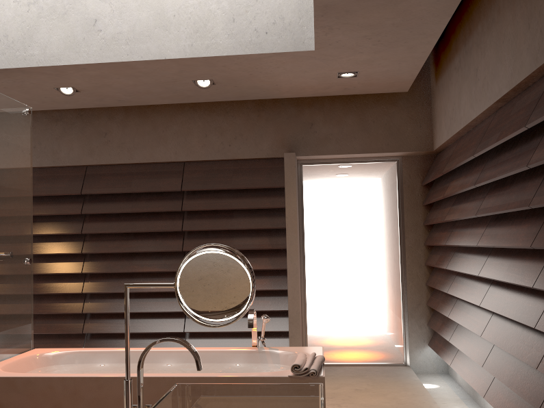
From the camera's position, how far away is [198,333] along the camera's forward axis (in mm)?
5697

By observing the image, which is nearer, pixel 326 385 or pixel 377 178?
pixel 326 385

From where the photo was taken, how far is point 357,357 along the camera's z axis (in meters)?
5.83

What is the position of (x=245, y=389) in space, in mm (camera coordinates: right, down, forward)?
(-71, 507, 1655)

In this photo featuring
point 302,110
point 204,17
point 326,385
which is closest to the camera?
point 204,17

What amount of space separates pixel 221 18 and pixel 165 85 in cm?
93

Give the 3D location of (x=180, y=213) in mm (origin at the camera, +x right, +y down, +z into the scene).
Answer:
(-877, 95, 5777)

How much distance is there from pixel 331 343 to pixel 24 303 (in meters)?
2.96

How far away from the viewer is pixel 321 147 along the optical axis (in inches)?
224

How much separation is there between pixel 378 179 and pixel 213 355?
8.89 ft

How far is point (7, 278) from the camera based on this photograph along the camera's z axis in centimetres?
385

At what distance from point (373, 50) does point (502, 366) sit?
2.20m

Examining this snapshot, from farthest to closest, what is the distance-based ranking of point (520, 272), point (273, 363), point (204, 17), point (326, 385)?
point (326, 385), point (204, 17), point (273, 363), point (520, 272)

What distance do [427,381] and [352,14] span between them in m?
3.40

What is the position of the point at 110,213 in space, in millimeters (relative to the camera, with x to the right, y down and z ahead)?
(-1568, 96, 5843)

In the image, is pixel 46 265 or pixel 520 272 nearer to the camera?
pixel 520 272

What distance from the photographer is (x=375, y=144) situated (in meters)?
5.66

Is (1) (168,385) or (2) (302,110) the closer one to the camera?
(1) (168,385)

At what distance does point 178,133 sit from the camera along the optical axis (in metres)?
5.82

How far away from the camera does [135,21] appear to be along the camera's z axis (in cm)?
428

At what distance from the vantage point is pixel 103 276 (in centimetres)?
579

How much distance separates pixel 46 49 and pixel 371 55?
2.32 meters

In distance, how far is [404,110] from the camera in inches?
223
